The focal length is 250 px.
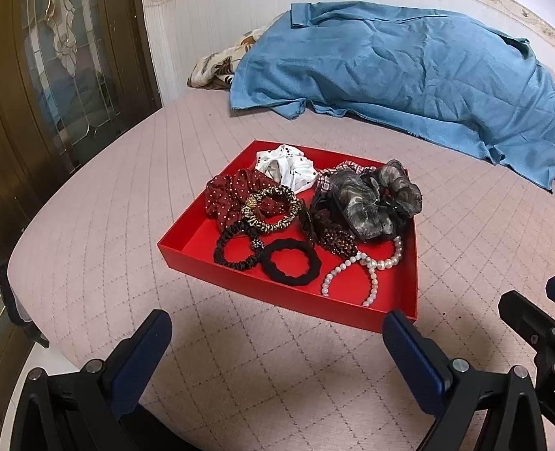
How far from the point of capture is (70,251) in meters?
0.270

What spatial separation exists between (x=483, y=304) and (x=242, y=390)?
26.0cm

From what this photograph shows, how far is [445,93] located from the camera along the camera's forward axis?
0.432 m

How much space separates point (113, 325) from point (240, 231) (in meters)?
0.170

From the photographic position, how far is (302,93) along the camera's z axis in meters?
0.564

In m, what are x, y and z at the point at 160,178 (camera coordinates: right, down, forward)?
(-0.193, -0.079, 0.377)

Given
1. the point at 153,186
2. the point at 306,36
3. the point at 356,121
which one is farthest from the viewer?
the point at 306,36

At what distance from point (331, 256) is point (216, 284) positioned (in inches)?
4.61

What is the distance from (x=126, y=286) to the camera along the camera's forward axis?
227 mm

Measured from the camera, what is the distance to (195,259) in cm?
20.8

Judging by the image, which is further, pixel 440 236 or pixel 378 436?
pixel 440 236

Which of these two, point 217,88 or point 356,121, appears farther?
point 217,88

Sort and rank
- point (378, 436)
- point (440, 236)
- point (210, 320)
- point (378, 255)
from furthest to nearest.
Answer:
point (440, 236) → point (378, 255) → point (210, 320) → point (378, 436)

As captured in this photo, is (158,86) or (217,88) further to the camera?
(158,86)

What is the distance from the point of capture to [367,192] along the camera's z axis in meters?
0.241

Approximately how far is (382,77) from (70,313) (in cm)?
71.8

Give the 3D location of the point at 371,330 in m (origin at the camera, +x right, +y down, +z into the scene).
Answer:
(0.081, 0.089, 0.189)

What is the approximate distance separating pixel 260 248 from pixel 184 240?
0.282ft

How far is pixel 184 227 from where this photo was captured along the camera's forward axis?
255mm

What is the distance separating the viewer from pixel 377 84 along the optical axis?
48.7 cm

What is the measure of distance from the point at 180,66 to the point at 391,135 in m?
1.041

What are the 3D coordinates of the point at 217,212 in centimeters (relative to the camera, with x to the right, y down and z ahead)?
(-6.5, -1.4, 26.3)

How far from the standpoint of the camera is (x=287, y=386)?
162mm
